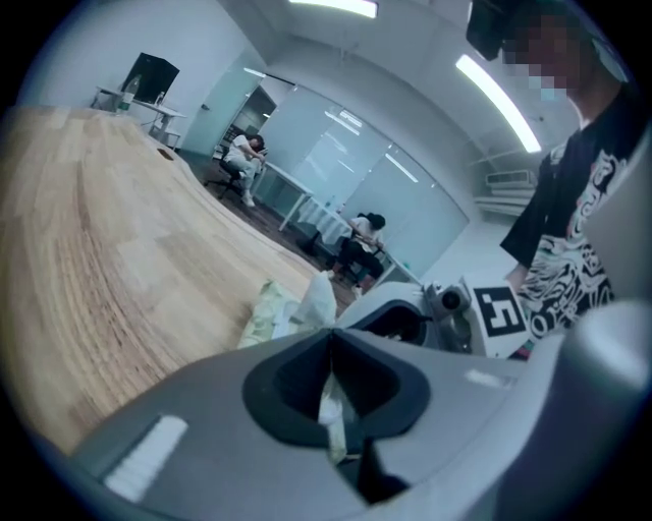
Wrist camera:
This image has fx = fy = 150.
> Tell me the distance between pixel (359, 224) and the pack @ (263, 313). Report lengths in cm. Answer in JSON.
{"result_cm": 251}
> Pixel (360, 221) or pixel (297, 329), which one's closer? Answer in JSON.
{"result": "pixel (297, 329)"}
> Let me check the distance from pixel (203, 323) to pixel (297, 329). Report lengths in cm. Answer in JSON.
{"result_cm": 11}
